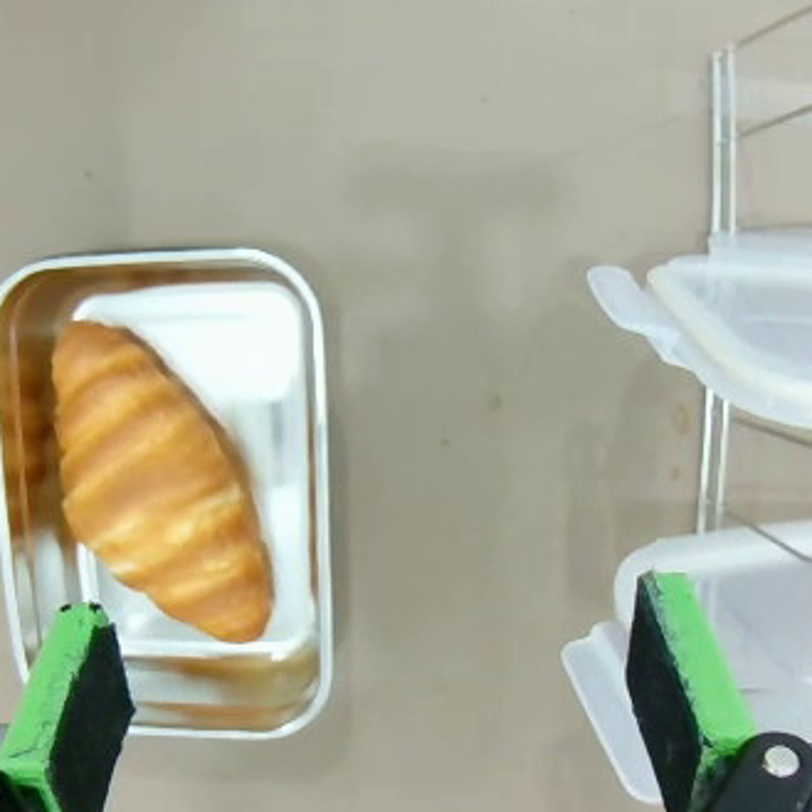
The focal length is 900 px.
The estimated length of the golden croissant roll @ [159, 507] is 5.1 in.
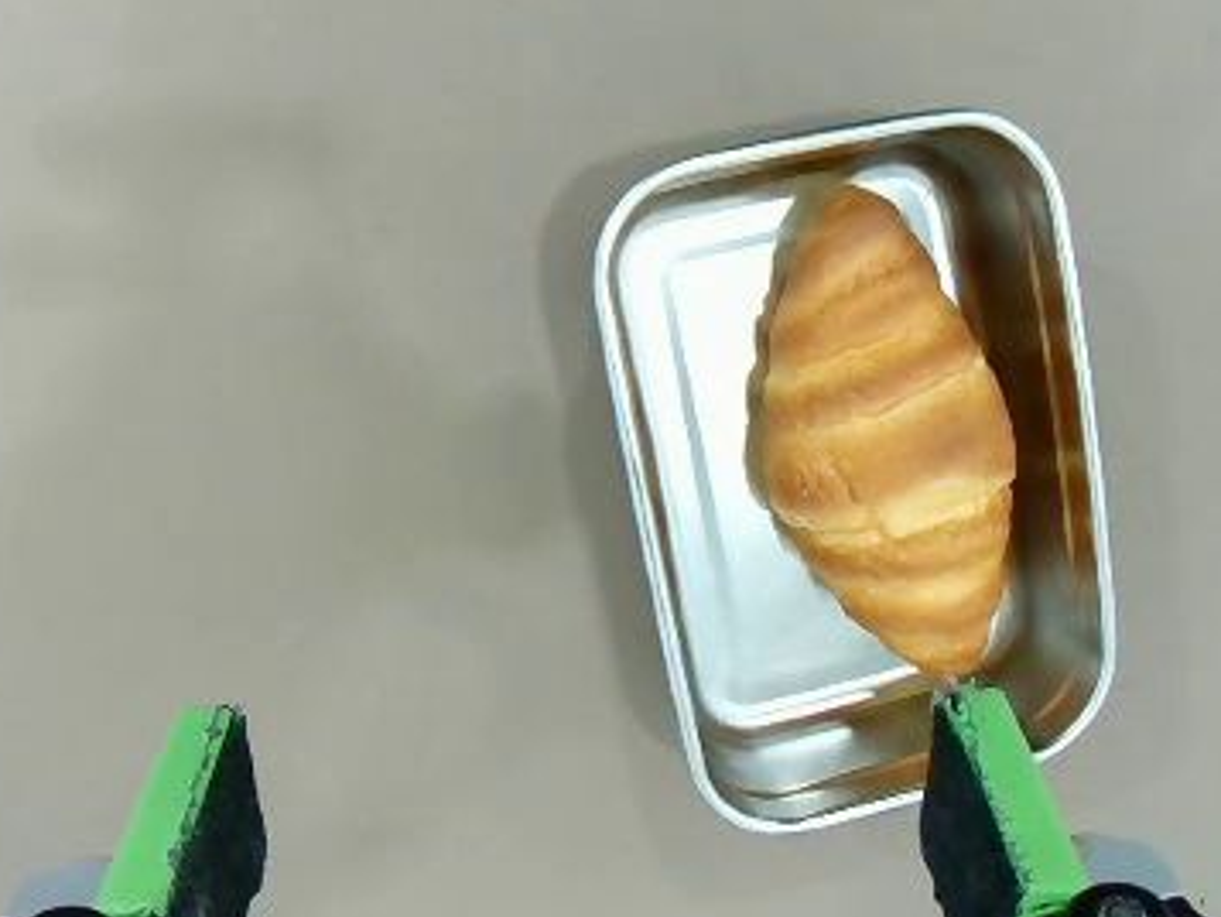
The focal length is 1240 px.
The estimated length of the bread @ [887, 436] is 4.5 in.
